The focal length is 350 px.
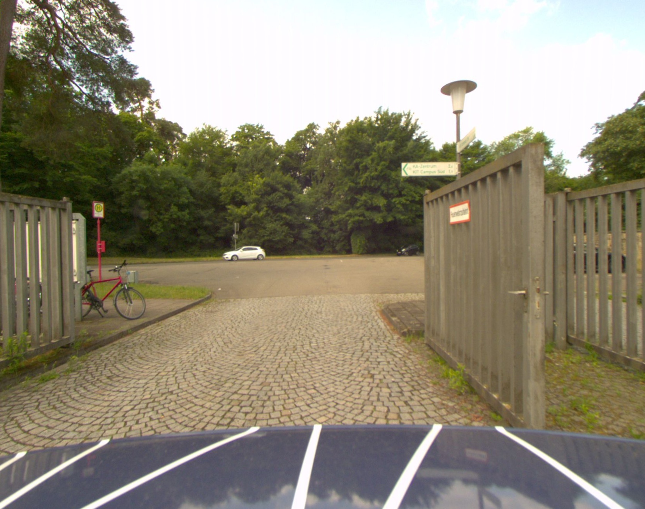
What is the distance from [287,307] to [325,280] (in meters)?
6.58

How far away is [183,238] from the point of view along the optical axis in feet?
155

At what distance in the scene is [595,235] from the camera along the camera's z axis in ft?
15.0

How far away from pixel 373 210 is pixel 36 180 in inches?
1350

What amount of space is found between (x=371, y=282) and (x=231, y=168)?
39.1 metres

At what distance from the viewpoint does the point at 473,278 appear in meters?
3.43

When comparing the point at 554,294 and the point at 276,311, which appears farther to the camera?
the point at 276,311

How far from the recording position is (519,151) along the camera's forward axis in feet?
201

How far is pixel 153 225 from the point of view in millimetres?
43866

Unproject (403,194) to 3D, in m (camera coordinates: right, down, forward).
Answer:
(10.10, -7.59, 44.58)

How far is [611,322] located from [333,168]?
49.9m

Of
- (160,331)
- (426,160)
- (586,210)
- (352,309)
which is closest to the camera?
(586,210)

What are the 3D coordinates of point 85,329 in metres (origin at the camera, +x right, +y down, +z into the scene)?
(-4.78, 1.51, 7.09)

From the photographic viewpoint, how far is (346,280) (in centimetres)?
1618

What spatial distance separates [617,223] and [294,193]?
44.7 meters

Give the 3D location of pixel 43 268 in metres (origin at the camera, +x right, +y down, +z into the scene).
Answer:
(-3.91, 0.20, 4.91)

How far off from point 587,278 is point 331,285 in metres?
10.3

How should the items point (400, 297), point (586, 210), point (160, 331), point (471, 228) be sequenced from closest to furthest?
point (471, 228), point (586, 210), point (160, 331), point (400, 297)

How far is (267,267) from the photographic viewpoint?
2485cm

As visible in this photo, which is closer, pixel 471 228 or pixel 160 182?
pixel 471 228

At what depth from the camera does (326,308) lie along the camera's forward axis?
9.39 meters

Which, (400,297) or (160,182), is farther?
(160,182)

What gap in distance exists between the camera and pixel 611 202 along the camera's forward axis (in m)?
4.23
